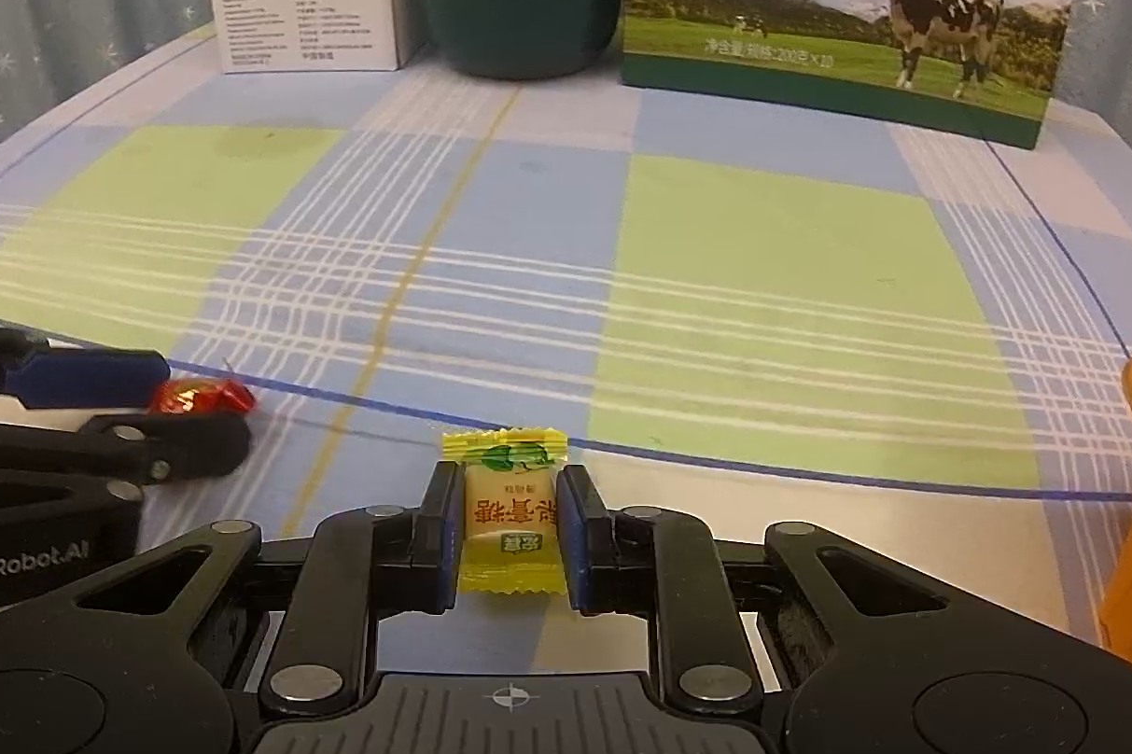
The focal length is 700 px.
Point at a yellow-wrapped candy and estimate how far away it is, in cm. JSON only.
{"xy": [509, 526], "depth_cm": 13.0}
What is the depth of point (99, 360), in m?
0.18
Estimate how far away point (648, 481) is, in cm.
18.4
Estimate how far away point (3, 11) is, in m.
0.74
